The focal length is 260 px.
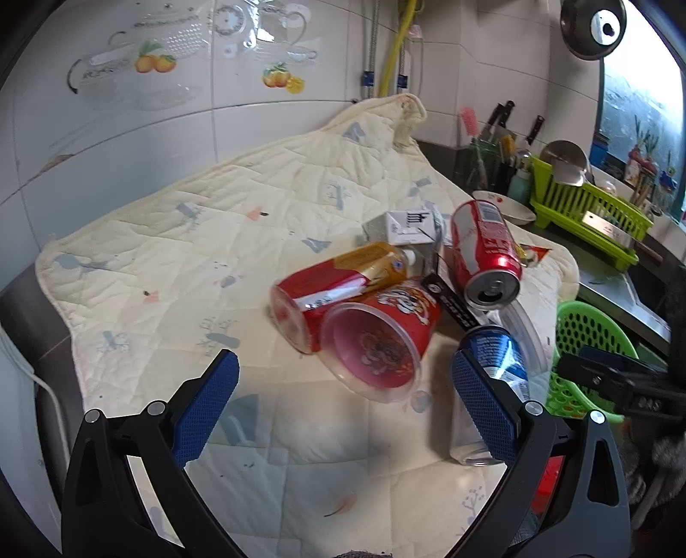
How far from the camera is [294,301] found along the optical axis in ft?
0.699

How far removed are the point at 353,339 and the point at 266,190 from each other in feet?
0.993

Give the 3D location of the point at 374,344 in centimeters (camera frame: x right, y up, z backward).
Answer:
(2.8, -6.6, -25.4)

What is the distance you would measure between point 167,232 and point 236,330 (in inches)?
7.47

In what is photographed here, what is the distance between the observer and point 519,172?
0.624 m

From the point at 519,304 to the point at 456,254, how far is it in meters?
0.079

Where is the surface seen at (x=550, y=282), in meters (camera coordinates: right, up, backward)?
(0.352, -0.009, -0.354)

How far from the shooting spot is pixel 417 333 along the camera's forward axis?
191mm

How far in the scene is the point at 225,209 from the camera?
37.5cm

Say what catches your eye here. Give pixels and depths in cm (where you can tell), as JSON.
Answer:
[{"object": "red cup", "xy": [381, 326]}, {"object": "blue can", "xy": [499, 356], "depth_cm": 17.6}, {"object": "quilted cloth", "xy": [180, 241], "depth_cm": 32.8}, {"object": "tiled wall", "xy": [128, 142]}]

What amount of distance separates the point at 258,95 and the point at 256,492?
53.0 cm

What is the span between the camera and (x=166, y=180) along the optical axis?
1.018 ft

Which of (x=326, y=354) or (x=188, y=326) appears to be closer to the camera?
(x=326, y=354)

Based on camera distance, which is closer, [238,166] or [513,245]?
[513,245]

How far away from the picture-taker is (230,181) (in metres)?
0.369

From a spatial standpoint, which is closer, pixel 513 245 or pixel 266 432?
pixel 266 432

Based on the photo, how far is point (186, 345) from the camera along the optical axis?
0.784ft

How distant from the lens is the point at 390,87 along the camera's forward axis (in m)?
0.581
